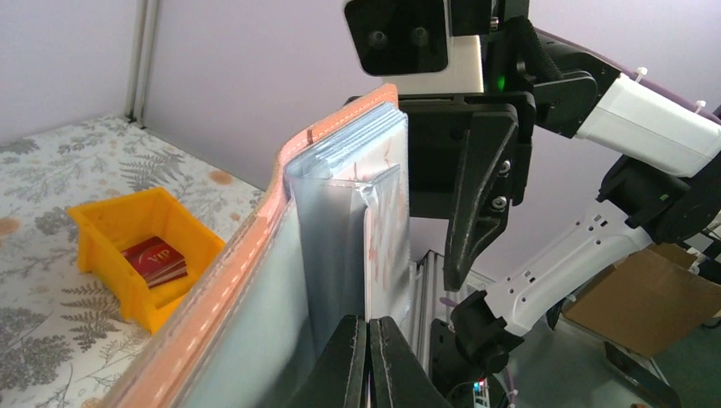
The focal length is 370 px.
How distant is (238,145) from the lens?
0.808 m

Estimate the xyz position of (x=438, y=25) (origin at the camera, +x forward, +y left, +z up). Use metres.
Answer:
(0.153, -0.032, 0.074)

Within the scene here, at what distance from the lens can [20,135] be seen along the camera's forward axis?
59.3 centimetres

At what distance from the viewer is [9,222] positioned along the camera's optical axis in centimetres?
46.8

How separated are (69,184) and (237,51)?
1.228 feet

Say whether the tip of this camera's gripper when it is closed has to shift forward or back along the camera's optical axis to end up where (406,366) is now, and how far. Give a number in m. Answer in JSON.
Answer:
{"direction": "back", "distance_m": 0.030}

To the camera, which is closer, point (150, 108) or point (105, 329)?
point (105, 329)

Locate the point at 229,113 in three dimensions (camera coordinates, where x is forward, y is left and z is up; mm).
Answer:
(779, 282, 190)

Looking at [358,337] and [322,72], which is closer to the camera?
[358,337]

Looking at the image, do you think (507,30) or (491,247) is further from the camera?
(491,247)

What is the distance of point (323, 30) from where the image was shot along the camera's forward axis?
0.675 metres

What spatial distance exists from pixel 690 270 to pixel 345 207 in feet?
3.129

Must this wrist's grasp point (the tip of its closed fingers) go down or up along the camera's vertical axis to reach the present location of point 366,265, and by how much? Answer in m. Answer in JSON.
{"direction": "up", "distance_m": 0.019}

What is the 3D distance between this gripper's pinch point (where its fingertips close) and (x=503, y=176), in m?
0.117

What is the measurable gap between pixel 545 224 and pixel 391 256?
0.744m

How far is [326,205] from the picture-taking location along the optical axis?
88 mm

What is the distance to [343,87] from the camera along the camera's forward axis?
28.10 inches

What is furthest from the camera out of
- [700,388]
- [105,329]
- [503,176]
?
[700,388]

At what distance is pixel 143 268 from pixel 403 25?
46.5cm

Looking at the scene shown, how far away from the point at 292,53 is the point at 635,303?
2.915ft

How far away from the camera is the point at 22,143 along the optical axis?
584mm

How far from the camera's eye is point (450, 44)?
0.162 m

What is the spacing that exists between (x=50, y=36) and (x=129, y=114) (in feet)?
0.817

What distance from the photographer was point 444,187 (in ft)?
0.664

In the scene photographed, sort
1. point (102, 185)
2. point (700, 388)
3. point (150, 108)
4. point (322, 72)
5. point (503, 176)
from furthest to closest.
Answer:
point (700, 388) → point (150, 108) → point (322, 72) → point (102, 185) → point (503, 176)

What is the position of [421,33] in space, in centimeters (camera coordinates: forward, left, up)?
(15.6, -2.5, 7.2)

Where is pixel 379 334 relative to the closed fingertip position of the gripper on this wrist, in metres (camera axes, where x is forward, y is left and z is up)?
(-0.015, -0.002, 0.006)
